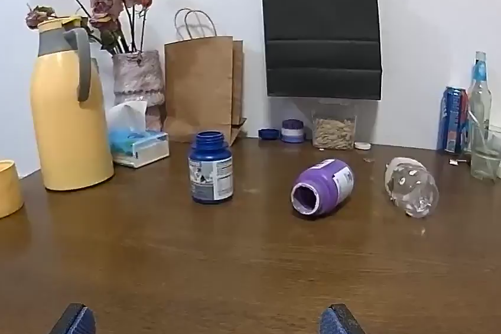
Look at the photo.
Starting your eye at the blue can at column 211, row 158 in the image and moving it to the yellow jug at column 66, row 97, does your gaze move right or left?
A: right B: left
B
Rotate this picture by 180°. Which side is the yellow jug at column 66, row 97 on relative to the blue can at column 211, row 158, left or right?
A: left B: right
B
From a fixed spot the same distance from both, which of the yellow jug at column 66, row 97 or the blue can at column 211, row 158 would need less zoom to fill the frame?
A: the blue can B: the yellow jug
B
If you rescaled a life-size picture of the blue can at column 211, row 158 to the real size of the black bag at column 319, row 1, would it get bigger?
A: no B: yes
B
